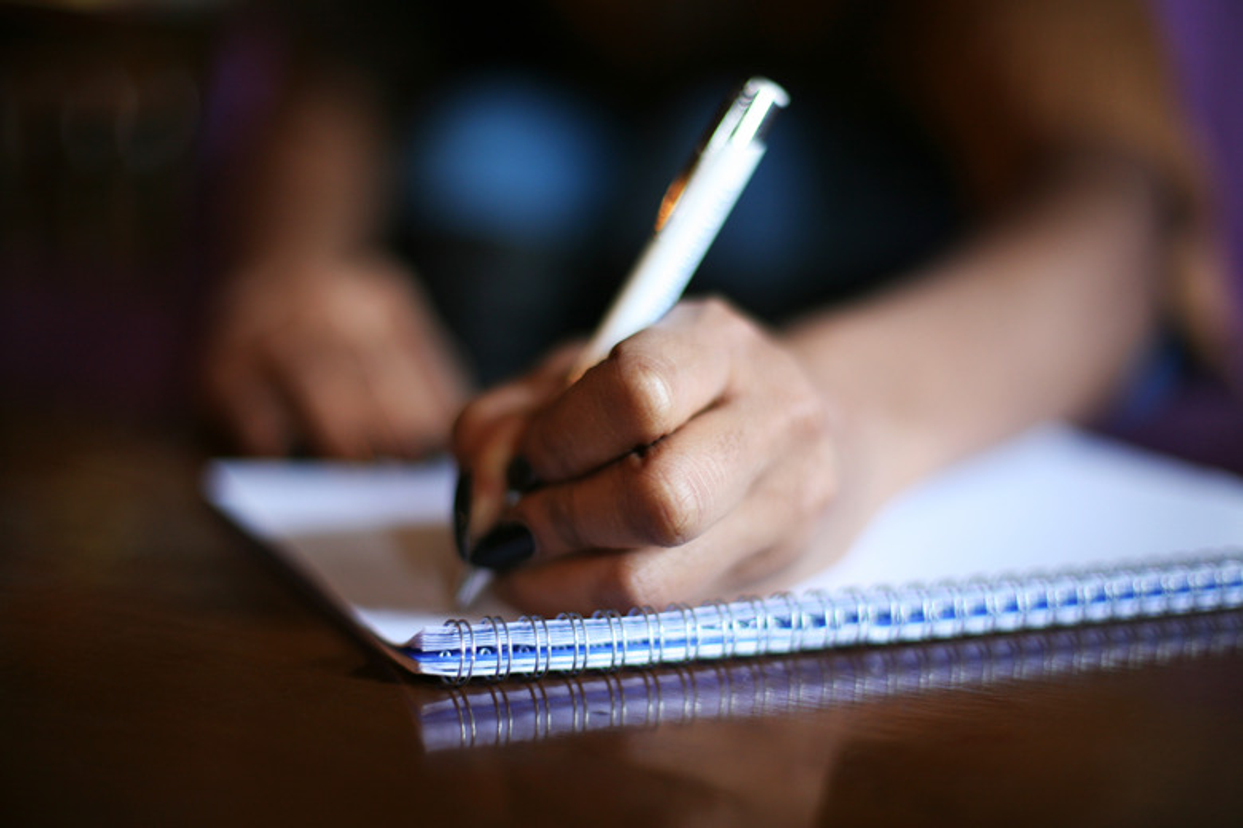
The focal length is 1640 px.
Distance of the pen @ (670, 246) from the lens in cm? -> Approx. 35.2 centimeters.
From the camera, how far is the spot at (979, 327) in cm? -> Approx. 51.6 centimeters.
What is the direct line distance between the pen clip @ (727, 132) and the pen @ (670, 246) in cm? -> Approx. 2.7 centimeters.
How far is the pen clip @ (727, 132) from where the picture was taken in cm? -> Approx. 34.8 centimeters.
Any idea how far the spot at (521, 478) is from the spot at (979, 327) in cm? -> Approx. 21.9 centimeters.
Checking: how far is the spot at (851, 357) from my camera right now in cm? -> Approx. 44.6 centimeters.
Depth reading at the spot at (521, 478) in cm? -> Approx. 34.8 centimeters.
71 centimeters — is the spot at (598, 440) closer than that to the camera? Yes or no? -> Yes.
